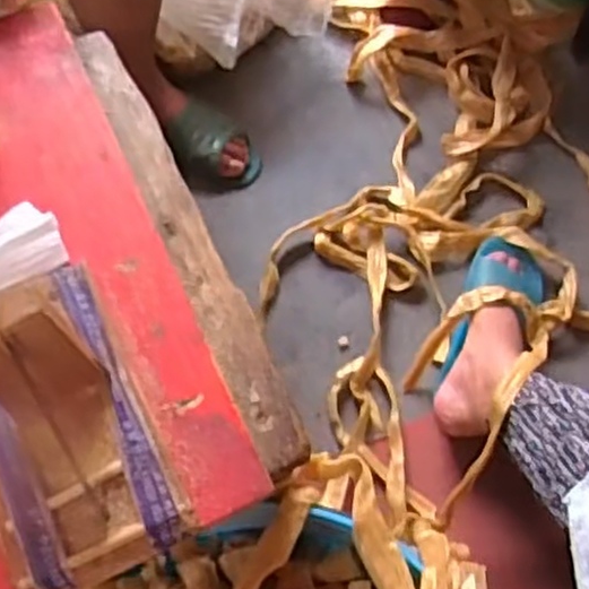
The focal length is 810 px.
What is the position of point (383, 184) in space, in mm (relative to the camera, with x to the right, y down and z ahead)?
(110, -135, 988)

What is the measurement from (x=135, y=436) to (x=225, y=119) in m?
0.70

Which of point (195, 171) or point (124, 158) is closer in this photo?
point (124, 158)

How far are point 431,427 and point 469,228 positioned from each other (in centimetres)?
24.3

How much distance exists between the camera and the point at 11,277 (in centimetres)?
46.1

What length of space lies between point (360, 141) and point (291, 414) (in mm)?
634

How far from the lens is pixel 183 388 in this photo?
17.41 inches

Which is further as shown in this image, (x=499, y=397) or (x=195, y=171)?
(x=195, y=171)

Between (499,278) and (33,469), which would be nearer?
(33,469)

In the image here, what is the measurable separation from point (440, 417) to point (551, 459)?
0.554 ft

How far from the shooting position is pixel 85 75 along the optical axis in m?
0.54

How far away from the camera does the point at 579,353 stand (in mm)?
902

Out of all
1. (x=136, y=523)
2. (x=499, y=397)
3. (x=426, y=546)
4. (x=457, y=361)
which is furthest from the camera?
(x=457, y=361)

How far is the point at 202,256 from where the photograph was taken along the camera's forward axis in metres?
0.49

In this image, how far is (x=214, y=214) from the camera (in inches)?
39.24

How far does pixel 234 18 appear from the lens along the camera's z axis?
0.96 metres

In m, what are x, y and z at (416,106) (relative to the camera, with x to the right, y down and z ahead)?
(0.161, -0.248, 1.053)

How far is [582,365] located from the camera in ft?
2.94

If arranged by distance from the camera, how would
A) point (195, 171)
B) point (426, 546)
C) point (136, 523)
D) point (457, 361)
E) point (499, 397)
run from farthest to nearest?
point (195, 171) > point (457, 361) > point (499, 397) > point (426, 546) > point (136, 523)

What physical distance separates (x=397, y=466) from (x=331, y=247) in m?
0.27

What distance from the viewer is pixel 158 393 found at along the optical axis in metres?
0.44

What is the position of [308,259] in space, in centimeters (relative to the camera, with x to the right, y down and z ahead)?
(1.7, -4.2, 96.4)

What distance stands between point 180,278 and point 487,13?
755 mm
